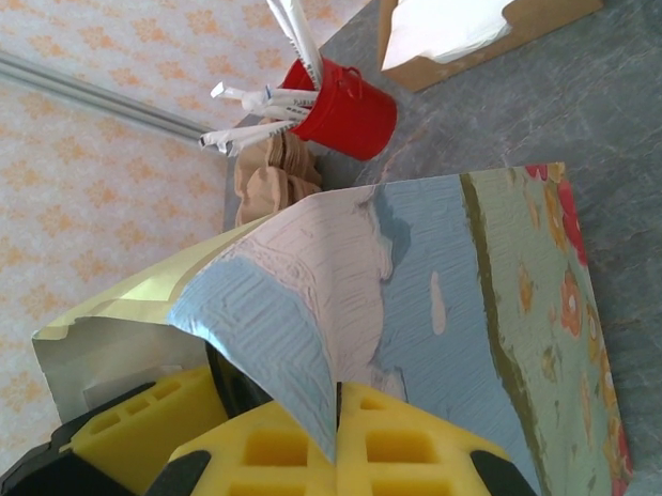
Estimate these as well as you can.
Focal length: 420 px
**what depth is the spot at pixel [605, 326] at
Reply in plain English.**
29.7 cm from the camera.

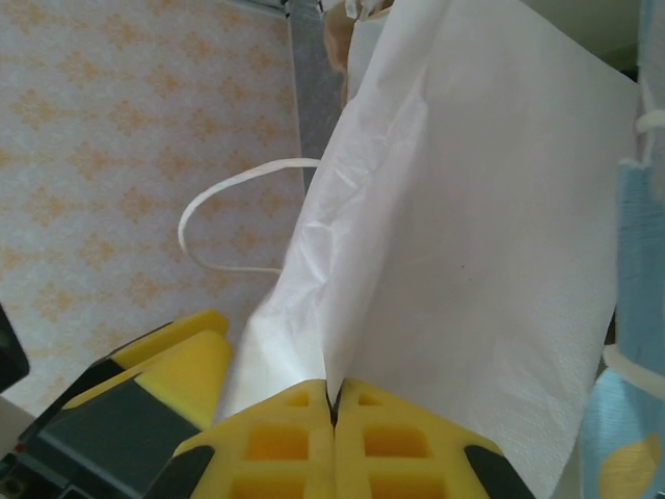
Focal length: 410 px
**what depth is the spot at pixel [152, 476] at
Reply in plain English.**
14.9 cm from the camera.

